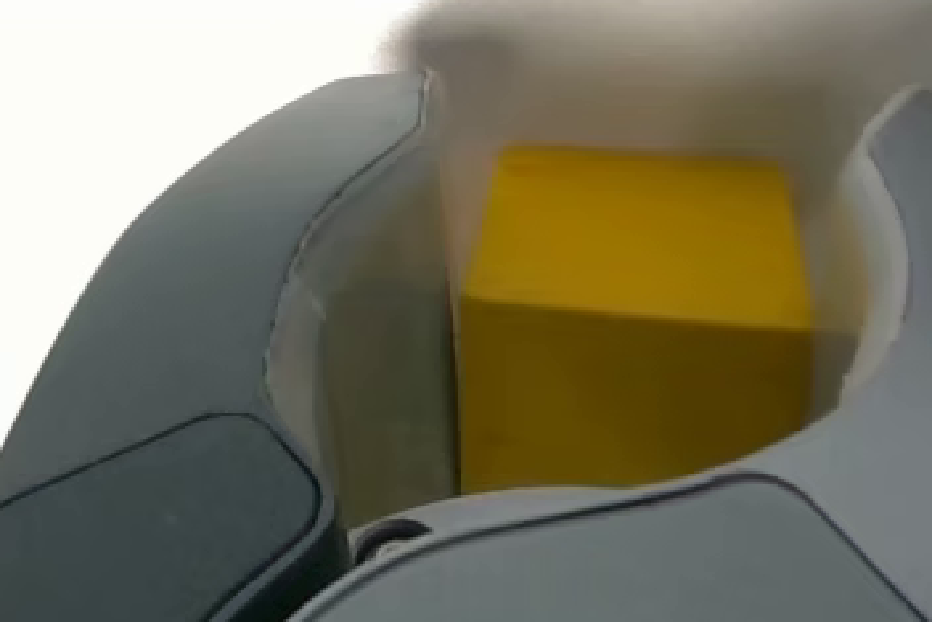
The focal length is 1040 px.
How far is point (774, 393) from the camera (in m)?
0.116
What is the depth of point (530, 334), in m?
0.119
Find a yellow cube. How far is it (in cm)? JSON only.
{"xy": [636, 297], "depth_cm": 11.9}
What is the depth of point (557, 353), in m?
0.120
